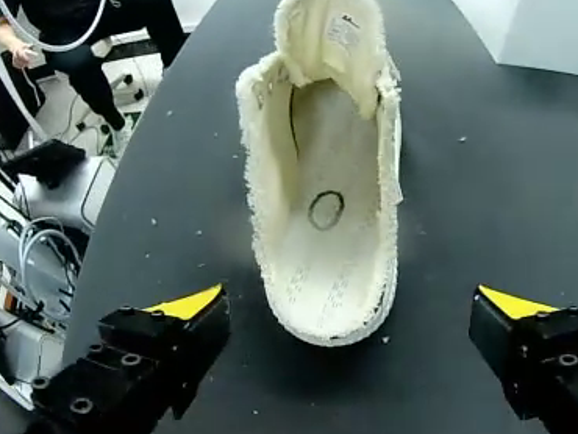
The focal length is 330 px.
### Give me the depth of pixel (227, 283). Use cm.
I'd say 21.8 centimetres.

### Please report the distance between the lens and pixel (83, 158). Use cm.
About 89.1 centimetres from the camera.

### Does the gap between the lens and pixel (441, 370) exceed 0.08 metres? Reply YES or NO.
YES

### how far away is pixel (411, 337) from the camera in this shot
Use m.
It's about 0.185 metres away.

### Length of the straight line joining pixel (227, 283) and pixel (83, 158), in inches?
36.9 inches

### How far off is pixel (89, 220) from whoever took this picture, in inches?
Close to 33.4 inches.

